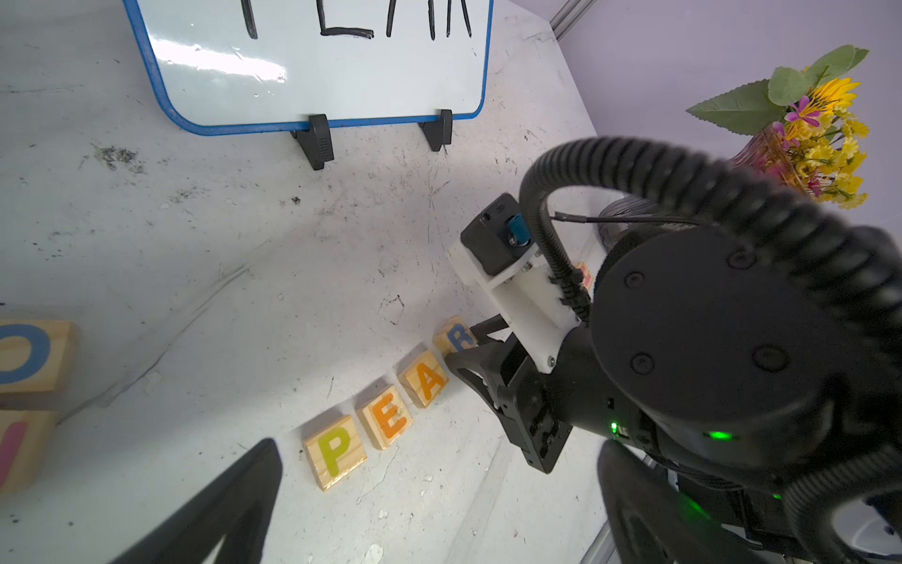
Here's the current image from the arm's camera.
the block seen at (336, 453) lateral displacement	left 6.6 cm
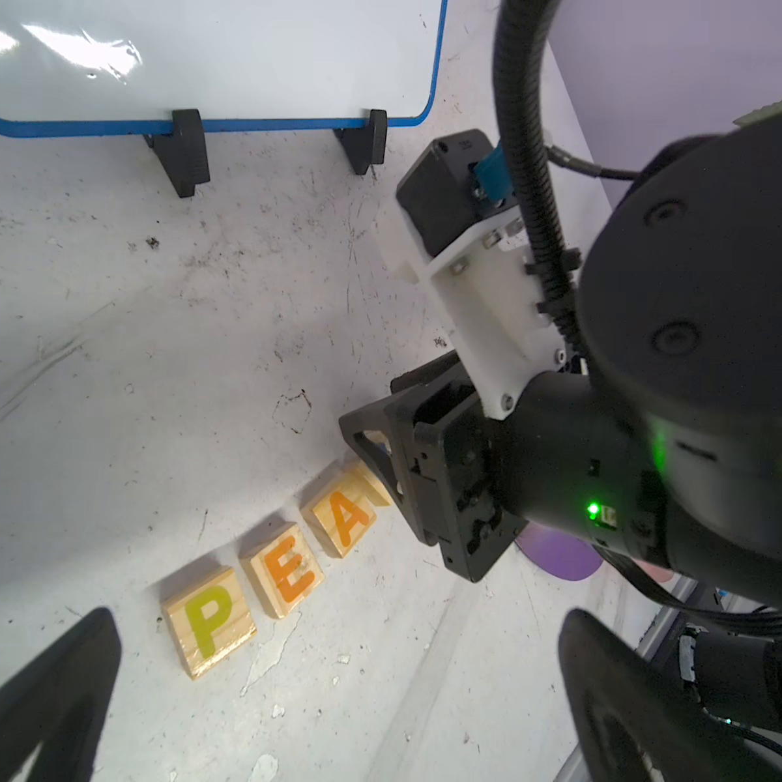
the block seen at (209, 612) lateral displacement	left 5.7 cm
